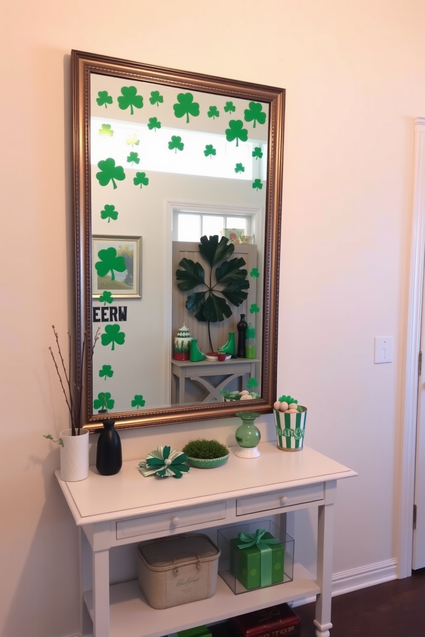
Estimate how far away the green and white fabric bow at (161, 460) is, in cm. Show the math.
Endpoints: (138, 466), (189, 466)
True size ≈ 17.4 cm
Size in the image = 189 − 138 = 51 px
Focal length ≈ 500 px
Depth = focal length × true size / size in the image = 500 × 17.4 / 51 = 170.6 cm
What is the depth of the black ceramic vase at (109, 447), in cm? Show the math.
Endpoints: (109, 418), (108, 475)
True size ≈ 19.5 cm
Size in the image = √((109 − 108)² + (475 − 418)²) = 57 px
Depth = focal length × true size / size in the image = 500 × 19.5 / 57 = 171.1 cm
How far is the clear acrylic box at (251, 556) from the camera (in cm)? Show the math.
Endpoints: (219, 557), (293, 557)
True size ≈ 28.5 cm
Size in the image = 293 − 219 = 74 px
Depth = focal length × true size / size in the image = 500 × 28.5 / 74 = 192.6 cm
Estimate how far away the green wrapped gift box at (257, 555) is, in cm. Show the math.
Endpoints: (257, 528), (257, 588)
True size ≈ 22.1 cm
Size in the image = 588 − 528 = 60 px
Depth = focal length × true size / size in the image = 500 × 22.1 / 60 = 184.2 cm
